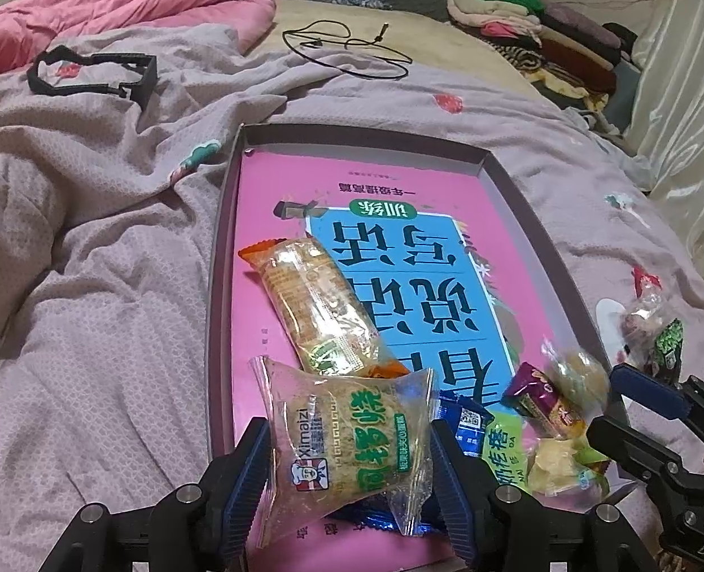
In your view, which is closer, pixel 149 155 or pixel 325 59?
pixel 149 155

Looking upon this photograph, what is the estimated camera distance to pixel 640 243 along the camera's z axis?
12.26 inches

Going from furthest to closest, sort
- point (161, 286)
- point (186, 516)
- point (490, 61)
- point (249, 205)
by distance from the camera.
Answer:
point (490, 61) → point (249, 205) → point (161, 286) → point (186, 516)

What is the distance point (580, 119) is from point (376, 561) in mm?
1726

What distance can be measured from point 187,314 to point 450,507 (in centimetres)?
15.5

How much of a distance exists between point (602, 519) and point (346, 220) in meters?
0.213

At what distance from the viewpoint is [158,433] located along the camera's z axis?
0.133 meters

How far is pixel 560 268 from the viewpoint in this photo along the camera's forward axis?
217 mm

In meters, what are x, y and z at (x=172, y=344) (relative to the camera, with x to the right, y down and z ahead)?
(-0.093, 0.028, 0.162)

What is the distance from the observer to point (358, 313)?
0.524 ft

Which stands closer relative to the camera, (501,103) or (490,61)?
(501,103)

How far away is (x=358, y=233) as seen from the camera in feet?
0.739

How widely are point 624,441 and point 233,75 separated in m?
0.466

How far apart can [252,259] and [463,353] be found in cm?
12.5

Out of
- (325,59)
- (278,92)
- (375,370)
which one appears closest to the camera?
(375,370)

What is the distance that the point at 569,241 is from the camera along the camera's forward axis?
0.281 m

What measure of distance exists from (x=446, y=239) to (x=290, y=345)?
13.6 centimetres

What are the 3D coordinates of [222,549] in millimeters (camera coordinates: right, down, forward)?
(-28, 54, 53)

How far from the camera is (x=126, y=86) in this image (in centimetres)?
21.4

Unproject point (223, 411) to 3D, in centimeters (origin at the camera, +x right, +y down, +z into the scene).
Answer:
(-5.5, 5.2, 13.4)

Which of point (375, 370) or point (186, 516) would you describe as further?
point (375, 370)

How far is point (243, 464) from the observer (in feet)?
0.262

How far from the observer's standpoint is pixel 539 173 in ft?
1.151
